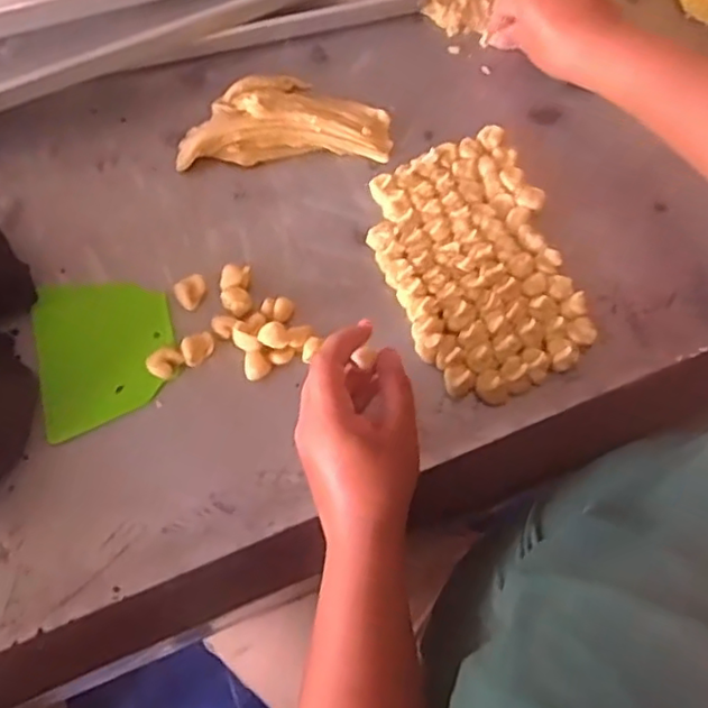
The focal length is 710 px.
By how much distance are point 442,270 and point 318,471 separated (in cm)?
19.5

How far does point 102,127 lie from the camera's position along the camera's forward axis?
23.79 inches

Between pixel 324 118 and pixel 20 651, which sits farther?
pixel 324 118

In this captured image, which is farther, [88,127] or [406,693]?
[88,127]

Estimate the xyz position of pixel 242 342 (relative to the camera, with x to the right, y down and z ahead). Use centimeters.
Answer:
(-8.3, -0.8, 52.8)

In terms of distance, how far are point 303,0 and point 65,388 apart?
1.245 ft

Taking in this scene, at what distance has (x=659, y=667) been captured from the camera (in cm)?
23.0

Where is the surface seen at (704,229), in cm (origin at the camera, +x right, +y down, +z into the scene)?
(28.9, -10.3, 58.1)

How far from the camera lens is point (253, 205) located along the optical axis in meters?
0.591

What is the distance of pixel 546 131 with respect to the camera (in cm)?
59.8

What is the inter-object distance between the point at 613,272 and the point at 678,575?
1.131 feet

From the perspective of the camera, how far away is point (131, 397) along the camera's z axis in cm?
53.1

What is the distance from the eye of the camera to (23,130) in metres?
0.599

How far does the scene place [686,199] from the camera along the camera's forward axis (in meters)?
0.584

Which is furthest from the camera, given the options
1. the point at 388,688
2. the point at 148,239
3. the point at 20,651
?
the point at 148,239

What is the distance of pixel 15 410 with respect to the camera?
519mm

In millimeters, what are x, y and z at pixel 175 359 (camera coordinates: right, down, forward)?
(-133, 4, 527)

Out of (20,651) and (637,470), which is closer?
(637,470)

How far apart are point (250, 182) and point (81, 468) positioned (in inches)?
10.46

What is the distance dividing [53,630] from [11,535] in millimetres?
74

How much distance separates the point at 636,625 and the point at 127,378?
401 millimetres

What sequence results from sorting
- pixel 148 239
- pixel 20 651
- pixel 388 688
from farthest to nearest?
1. pixel 148 239
2. pixel 20 651
3. pixel 388 688

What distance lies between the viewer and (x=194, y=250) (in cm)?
57.1
